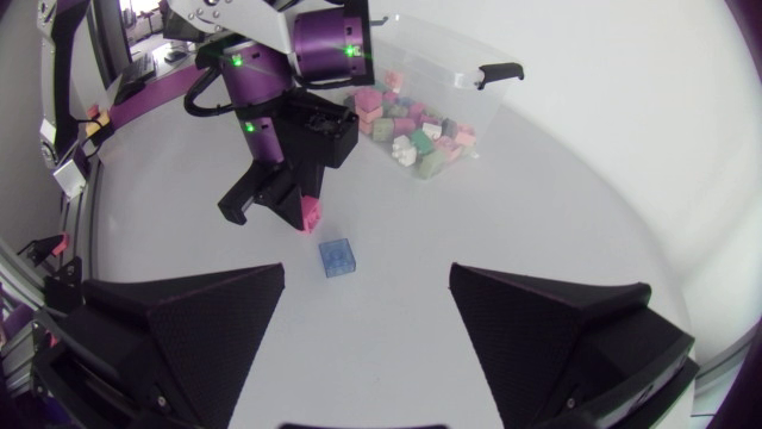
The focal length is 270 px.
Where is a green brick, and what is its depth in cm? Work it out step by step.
Location: (435, 160)
Edge pixels: (419, 176), (442, 153)
Span in pixels = sqrt((442 - 419)^2 + (176 - 153)^2) = 33 px
Actual span ≈ 4.6 cm
Distance from the camera = focal length * actual span / span in pixels = 270 * 4.6 / 33 = 37.6 cm
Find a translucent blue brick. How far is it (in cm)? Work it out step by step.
Location: (337, 255)
Edge pixels: (333, 241), (342, 275)
Span in pixels = sqrt((342 - 333)^2 + (275 - 241)^2) = 35 px
Actual span ≈ 3.6 cm
Distance from the camera = focal length * actual span / span in pixels = 270 * 3.6 / 35 = 27.8 cm
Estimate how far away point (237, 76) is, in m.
0.169
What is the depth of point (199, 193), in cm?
33.3
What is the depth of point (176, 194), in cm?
32.7
